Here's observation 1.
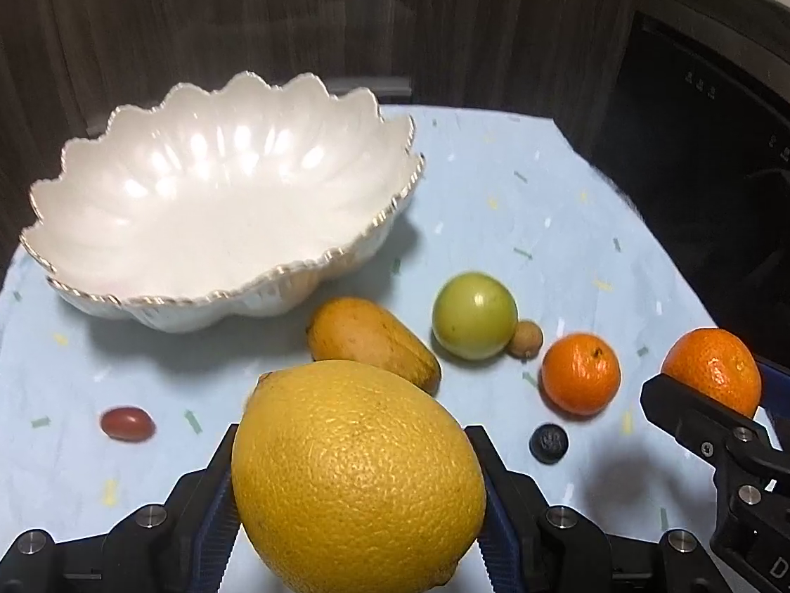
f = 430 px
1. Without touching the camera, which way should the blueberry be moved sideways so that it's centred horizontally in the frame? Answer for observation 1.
left
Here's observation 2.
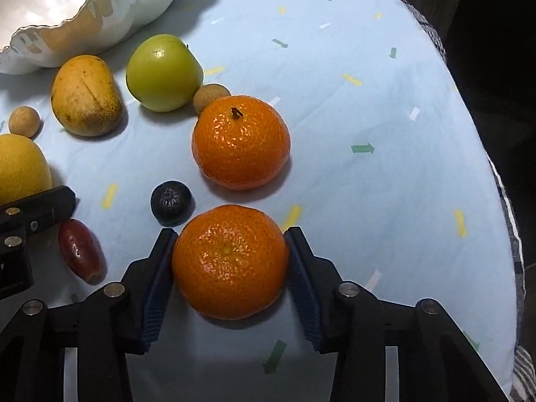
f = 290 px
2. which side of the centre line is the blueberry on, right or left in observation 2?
left
